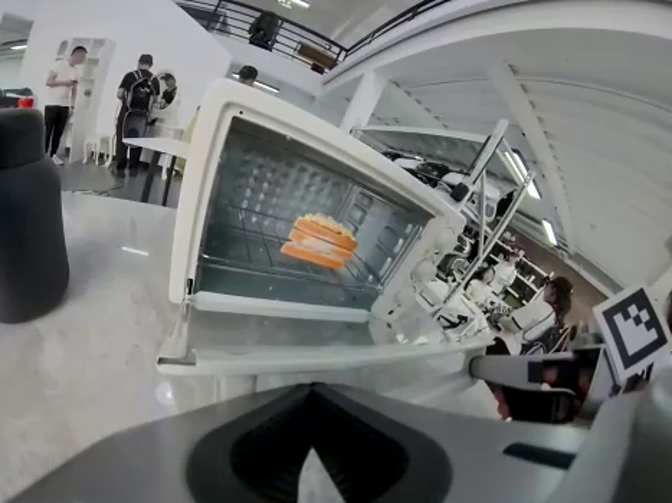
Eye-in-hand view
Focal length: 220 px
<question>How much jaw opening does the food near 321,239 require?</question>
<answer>Roughly 2.9 in</answer>
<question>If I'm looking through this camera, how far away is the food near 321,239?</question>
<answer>Roughly 12.9 in</answer>
